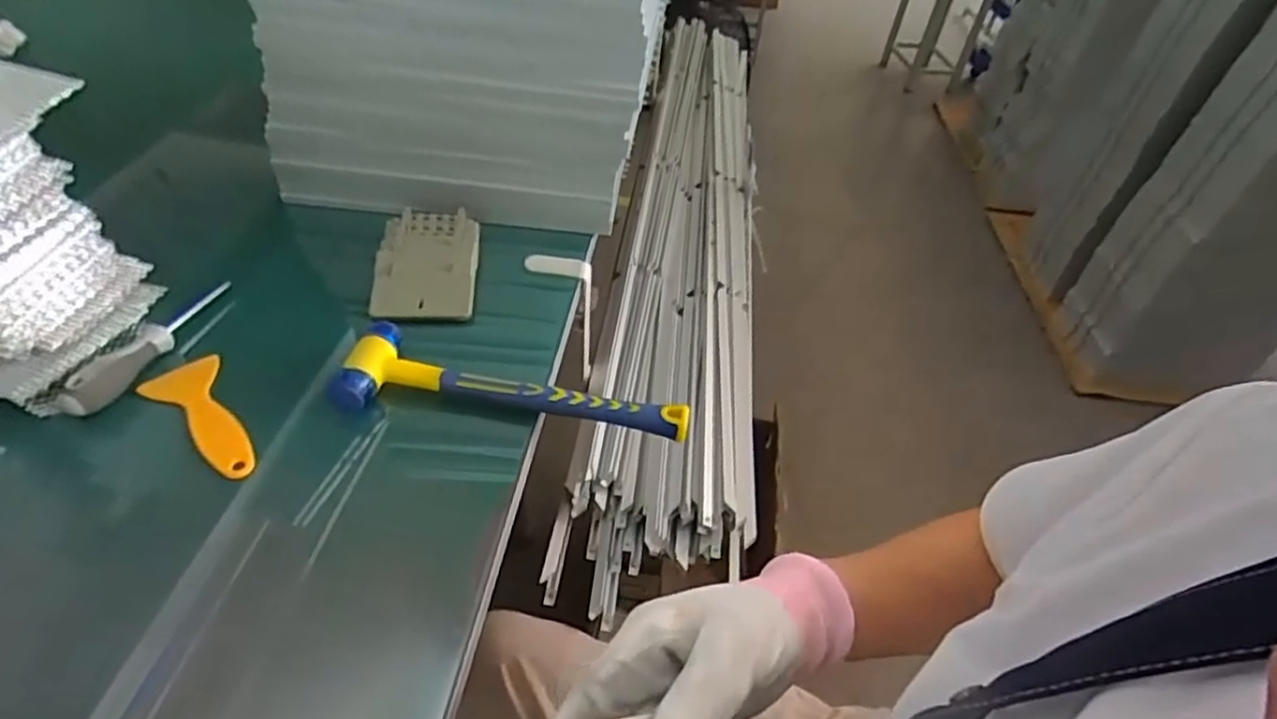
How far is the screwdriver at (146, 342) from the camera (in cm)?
53.3
